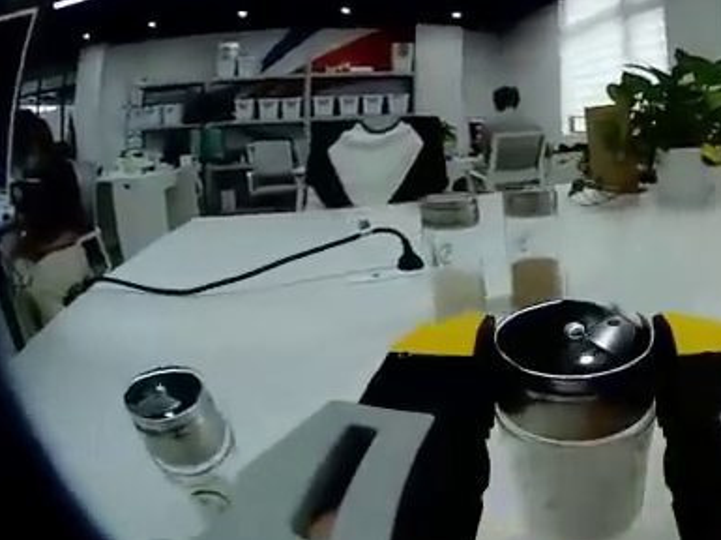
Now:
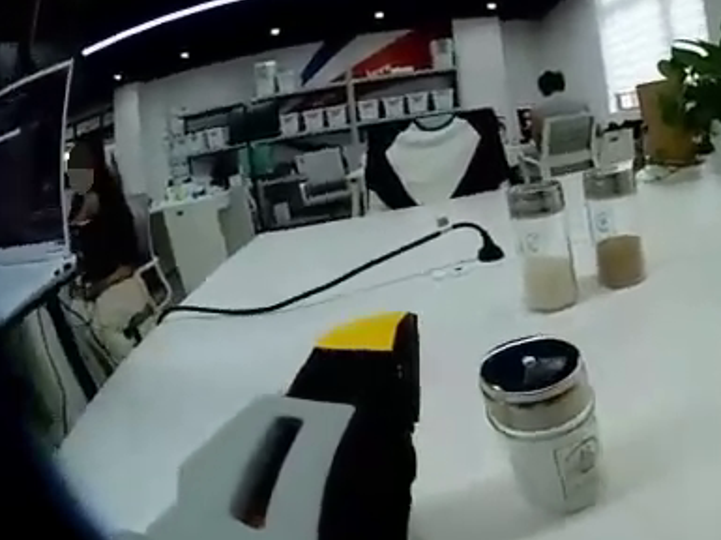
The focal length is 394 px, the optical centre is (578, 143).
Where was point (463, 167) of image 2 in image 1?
[402, 173]
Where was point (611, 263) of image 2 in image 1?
[526, 284]
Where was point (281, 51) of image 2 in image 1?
[246, 34]
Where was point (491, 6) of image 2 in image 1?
[456, 15]
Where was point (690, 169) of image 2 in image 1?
[629, 197]
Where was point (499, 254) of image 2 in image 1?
[419, 263]
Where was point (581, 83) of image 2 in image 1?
[536, 101]
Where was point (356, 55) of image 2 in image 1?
[318, 48]
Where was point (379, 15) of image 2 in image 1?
[345, 11]
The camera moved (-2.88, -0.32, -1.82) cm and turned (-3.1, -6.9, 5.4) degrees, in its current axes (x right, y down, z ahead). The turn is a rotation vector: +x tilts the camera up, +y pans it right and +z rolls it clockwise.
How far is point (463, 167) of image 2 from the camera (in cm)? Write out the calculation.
In image 1: (402, 173)
Lens distortion: too large to triangulate
Depth: about 117.4 cm
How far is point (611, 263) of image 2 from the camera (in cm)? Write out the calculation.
In image 1: (526, 284)
Lens distortion: too large to triangulate
Depth: about 39.5 cm
